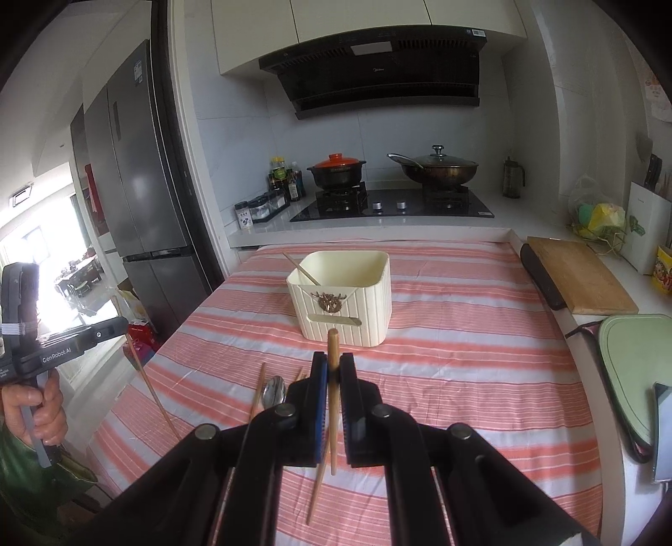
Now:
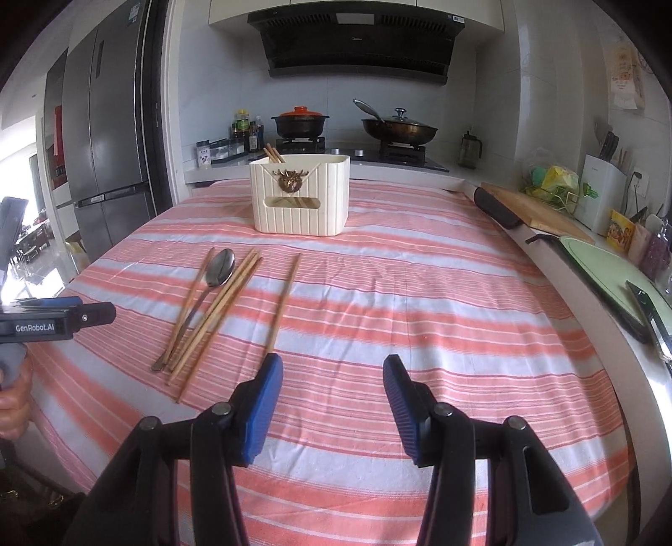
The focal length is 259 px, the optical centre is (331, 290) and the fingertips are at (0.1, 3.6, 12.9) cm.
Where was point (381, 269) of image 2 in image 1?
[418, 393]
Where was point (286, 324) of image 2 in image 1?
[331, 460]
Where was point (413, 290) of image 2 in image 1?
[443, 418]
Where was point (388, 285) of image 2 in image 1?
[421, 416]
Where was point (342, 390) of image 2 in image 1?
[369, 518]
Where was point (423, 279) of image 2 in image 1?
[455, 403]
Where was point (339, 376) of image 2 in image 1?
[368, 507]
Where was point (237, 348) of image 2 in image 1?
[294, 481]
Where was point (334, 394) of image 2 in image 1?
[362, 520]
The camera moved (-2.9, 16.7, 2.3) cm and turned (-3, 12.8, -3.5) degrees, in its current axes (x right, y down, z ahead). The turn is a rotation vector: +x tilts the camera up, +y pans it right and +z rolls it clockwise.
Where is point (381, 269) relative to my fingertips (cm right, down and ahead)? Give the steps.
Match in image 1: (418, 393)
Lens distortion: too large to triangulate
Depth ≈ 34.7 cm
Right of the camera = (x − centre x) × depth / focal length = (381 − 331) × 34.7 / 259 = 6.7 cm
Down from the camera = (y − centre y) × depth / focal length = (269 − 290) × 34.7 / 259 = -2.8 cm
Offset = (right, down, depth) − fingertips = (6.7, -2.8, 34.7) − (0.1, 3.6, 12.9) = (6.6, -6.4, 21.8) cm
Between the fingers? no
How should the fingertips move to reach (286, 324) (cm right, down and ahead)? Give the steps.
Match in image 1: (331, 460)
Lens distortion: too large to triangulate
Depth ≈ 25.9 cm
Right of the camera = (x − centre x) × depth / focal length = (286 − 331) × 25.9 / 259 = -4.5 cm
Down from the camera = (y − centre y) × depth / focal length = (324 − 290) × 25.9 / 259 = 3.4 cm
Offset = (right, down, depth) − fingertips = (-4.5, 3.4, 25.9) − (0.1, 3.6, 12.9) = (-4.6, -0.2, 13.0) cm
Between the fingers? no
